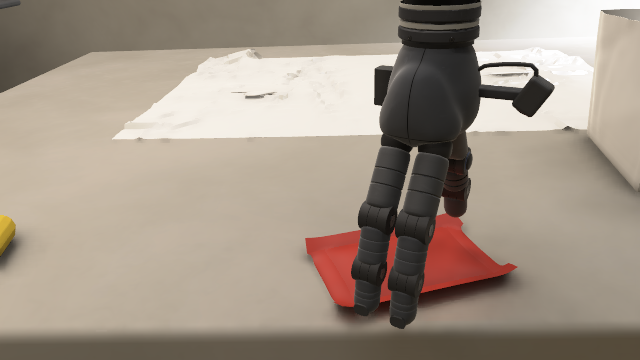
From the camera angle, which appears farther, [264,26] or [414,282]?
[264,26]

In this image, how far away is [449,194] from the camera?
0.524 meters

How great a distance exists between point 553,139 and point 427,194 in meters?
0.572

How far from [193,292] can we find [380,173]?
0.234m

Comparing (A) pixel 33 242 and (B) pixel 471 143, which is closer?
(A) pixel 33 242

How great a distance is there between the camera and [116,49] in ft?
9.334

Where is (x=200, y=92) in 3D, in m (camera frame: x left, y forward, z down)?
(0.276, 1.203, -0.202)

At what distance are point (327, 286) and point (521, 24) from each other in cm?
263.6

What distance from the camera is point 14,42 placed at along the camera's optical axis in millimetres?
2843

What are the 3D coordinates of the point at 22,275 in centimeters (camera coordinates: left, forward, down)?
(31.1, 54.5, 10.0)

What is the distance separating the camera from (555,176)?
28.42 inches

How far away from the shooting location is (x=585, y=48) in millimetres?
1515

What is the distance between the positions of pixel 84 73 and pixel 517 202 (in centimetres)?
123.7

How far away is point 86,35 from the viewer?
2.818 meters

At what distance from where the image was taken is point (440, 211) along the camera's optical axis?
64.1cm

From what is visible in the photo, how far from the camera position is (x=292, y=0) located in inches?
106.97

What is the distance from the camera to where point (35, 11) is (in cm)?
277.2

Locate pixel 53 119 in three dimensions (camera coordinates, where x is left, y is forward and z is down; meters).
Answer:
(0.538, 1.052, -0.122)

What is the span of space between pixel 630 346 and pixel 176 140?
0.727 metres

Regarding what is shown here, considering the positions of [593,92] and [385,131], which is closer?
[385,131]

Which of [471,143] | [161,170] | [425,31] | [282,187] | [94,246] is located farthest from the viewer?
[471,143]

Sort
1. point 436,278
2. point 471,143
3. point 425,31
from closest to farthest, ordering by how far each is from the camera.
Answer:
1. point 425,31
2. point 436,278
3. point 471,143

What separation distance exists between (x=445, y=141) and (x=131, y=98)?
3.180 feet
